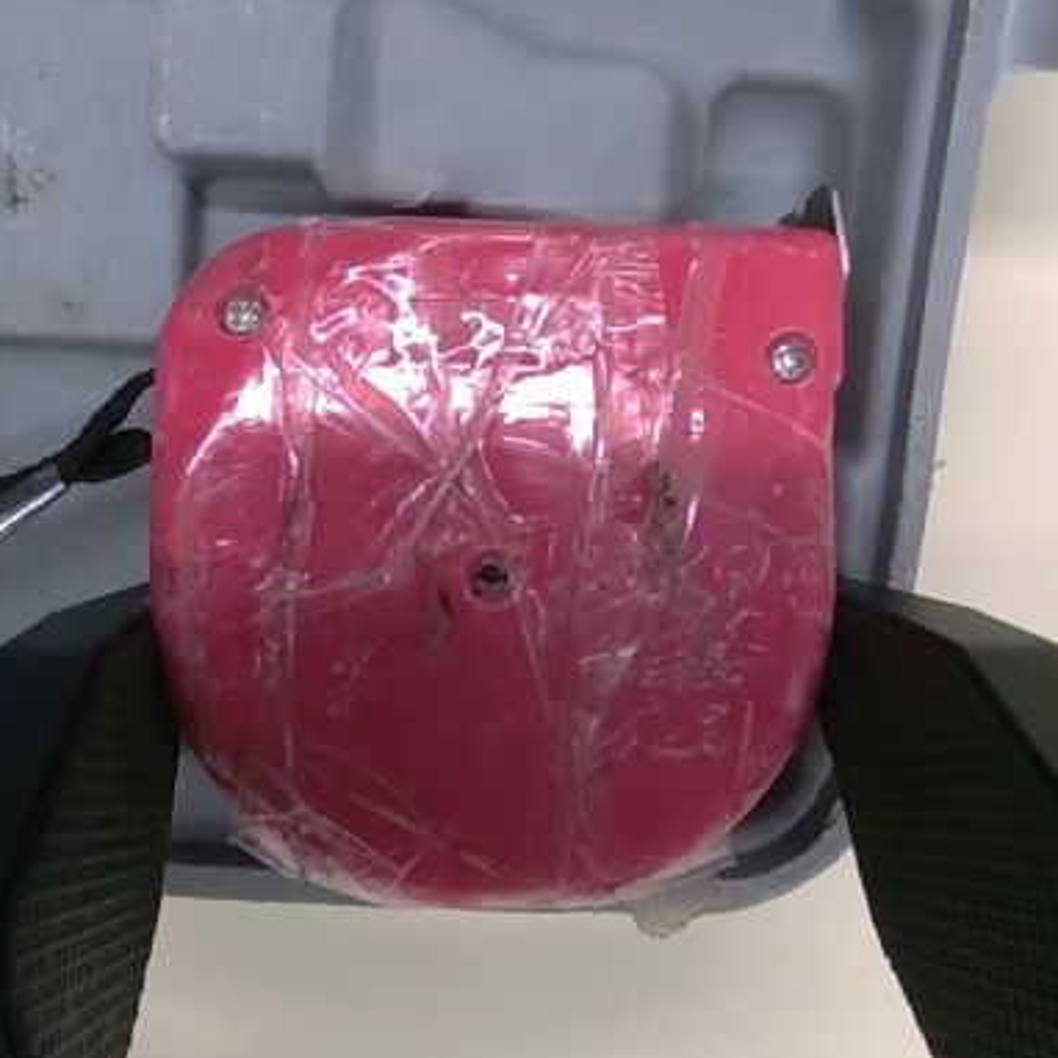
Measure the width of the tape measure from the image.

0.06 m

